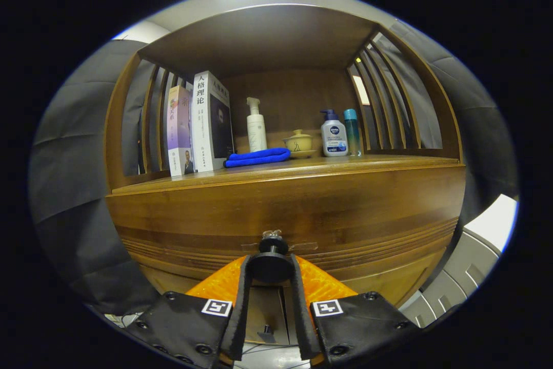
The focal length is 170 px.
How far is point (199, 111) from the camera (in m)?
0.279
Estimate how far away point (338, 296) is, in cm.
7.4
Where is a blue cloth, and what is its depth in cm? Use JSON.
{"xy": [276, 154], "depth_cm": 34.3}
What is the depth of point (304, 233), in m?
0.153
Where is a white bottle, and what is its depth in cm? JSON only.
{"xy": [255, 118], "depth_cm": 37.3}
